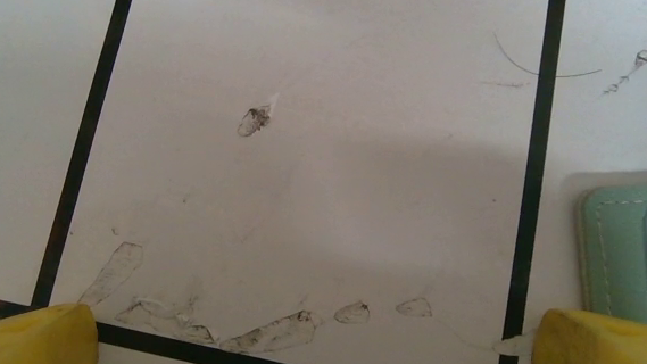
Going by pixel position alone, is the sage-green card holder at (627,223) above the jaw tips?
Yes.
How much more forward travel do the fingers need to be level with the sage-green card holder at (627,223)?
0.4 in.
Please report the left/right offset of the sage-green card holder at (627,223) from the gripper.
Right: 2.6 in.
